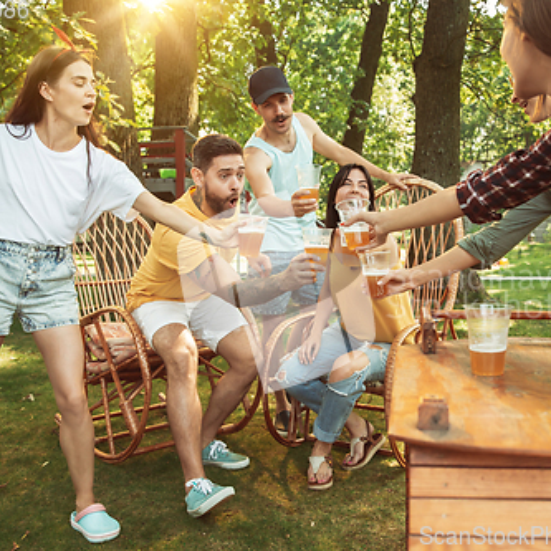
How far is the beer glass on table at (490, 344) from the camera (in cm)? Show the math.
Edges: (488, 304), (488, 376)
Actual size ≈ 19.5 cm
Size in the image = 376 - 304 = 72 px
Focal length ≈ 580 px
Distance from the camera = focal length × actual size / size in the image = 580 × 19.5 / 72 = 157.1 cm
